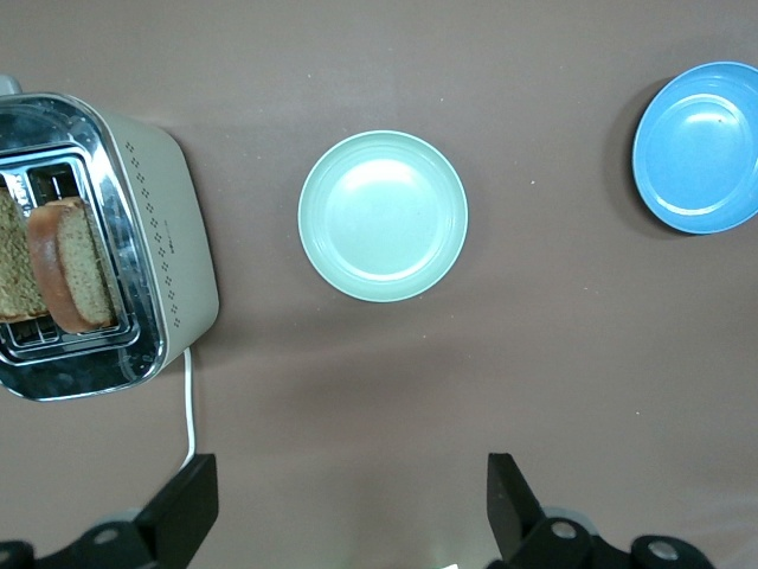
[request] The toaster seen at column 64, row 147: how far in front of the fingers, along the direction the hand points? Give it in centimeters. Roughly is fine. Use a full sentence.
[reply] The toaster seen at column 64, row 147 lies ahead of the gripper tips, along the gripper axis, by 20 cm.
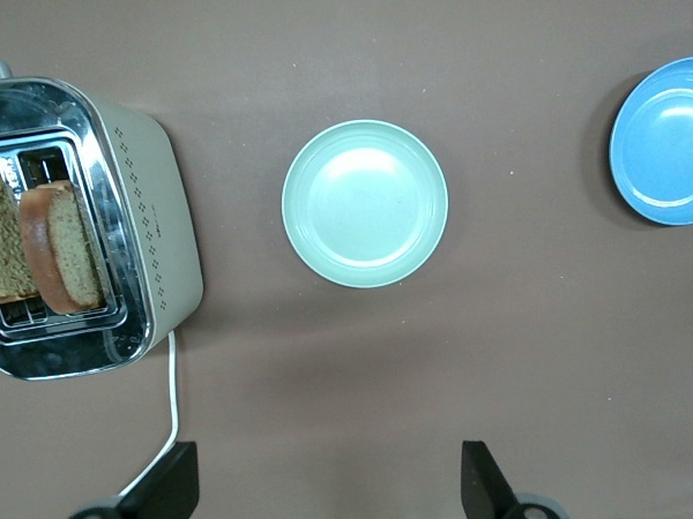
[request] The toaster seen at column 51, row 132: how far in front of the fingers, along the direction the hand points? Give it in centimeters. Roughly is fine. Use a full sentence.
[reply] The toaster seen at column 51, row 132 lies ahead of the gripper tips, along the gripper axis, by 20 cm.
